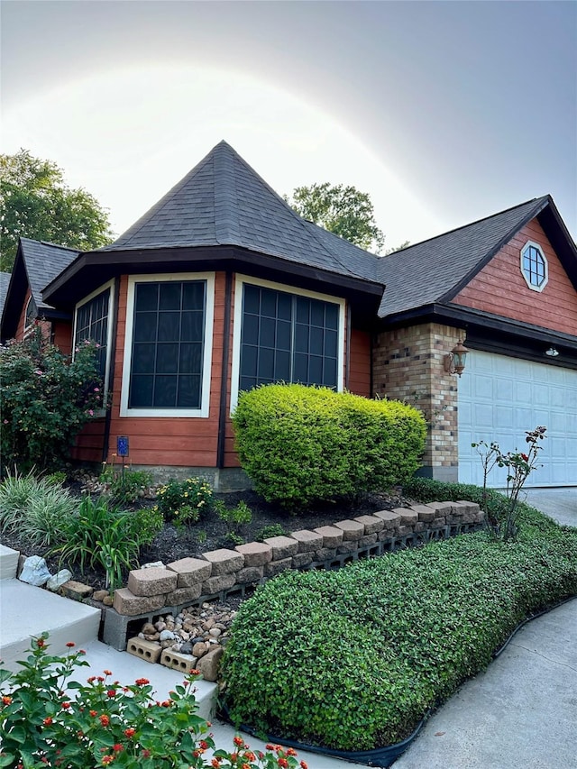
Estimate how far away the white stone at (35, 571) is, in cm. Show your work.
Endpoints: (21, 565), (51, 577)
Real size ~ 21.4 cm
Apparent size = sqrt((51 - 21)**2 + (577 - 565)**2) = 32 px
Focal length ~ 480 px
Depth = focal length * real size / apparent size = 480 * 21.4 / 32 = 321.0 cm
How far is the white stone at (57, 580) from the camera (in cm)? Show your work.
Endpoints: (47, 589), (69, 570)
Real size ~ 19.2 cm
Apparent size = sqrt((69 - 47)**2 + (589 - 570)**2) = 29 px
Depth = focal length * real size / apparent size = 480 * 19.2 / 29 = 317.8 cm
